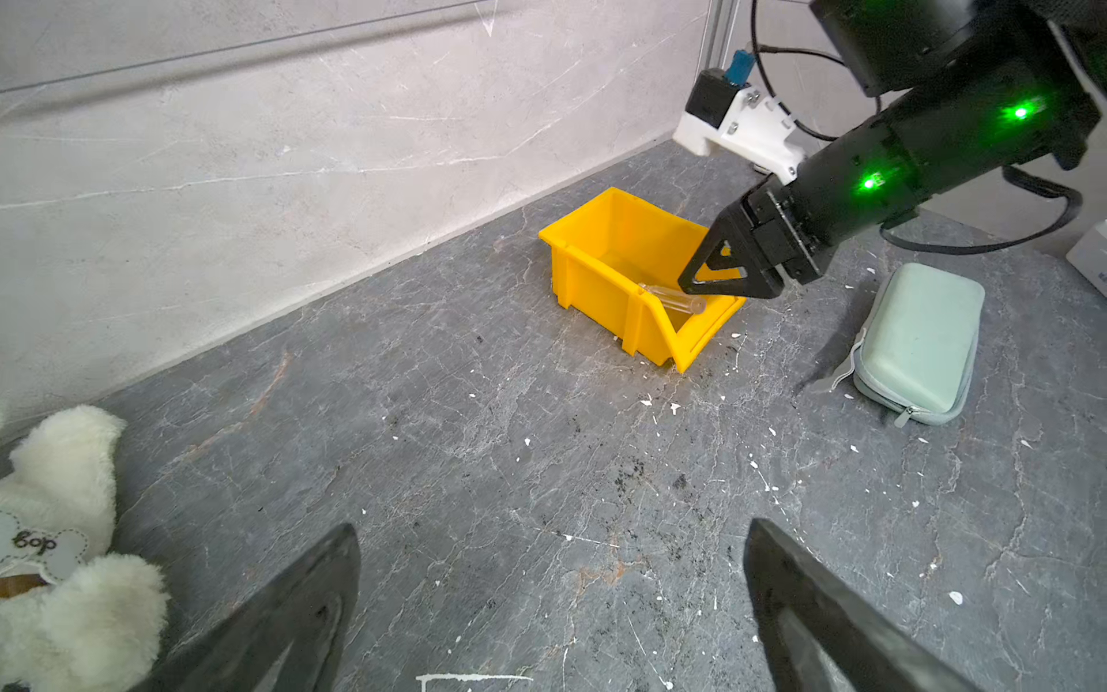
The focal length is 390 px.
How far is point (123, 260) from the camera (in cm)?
34.8
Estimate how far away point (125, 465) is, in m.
0.332
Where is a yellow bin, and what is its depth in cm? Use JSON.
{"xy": [620, 243], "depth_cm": 45.3}
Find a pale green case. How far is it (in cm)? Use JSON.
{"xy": [912, 354], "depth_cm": 33.8}
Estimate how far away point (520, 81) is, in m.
0.512
